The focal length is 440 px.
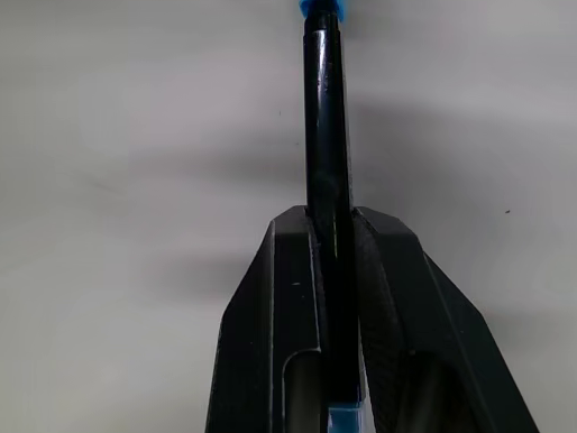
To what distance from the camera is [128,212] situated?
0.513 ft

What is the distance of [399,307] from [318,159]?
4.0cm

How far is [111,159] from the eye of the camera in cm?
16.0

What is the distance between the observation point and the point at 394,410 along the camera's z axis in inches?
2.55

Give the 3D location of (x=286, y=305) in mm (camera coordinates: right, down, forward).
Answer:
(0, 13, 65)

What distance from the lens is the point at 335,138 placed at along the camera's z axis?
0.311 ft

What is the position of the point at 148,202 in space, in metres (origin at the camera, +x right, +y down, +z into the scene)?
(-0.051, -0.005, 0.159)

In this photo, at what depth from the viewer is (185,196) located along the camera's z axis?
0.532ft

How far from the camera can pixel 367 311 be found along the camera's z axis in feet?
0.25

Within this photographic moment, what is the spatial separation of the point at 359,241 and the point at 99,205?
10.5 centimetres

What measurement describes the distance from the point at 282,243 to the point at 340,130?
3.2 centimetres

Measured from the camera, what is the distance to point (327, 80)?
97mm

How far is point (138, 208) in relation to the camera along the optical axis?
15.7 cm
